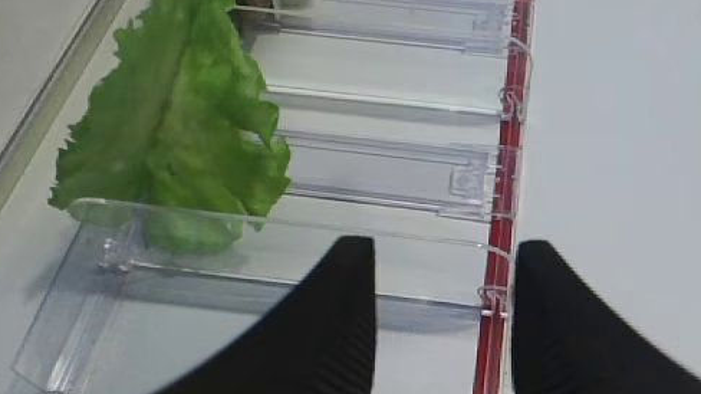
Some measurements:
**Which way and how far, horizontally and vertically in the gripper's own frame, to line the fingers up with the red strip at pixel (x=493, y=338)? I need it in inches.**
It's 0.7 inches to the right and 4.7 inches down in the gripper's frame.

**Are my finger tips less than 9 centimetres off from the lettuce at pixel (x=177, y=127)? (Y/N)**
N

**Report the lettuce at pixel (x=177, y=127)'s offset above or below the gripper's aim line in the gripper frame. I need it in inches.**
The up/down offset of the lettuce at pixel (x=177, y=127) from the tool axis, in gripper coordinates, is 1.4 inches down.

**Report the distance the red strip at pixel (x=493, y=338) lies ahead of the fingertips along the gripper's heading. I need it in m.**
Approximately 0.136 metres.

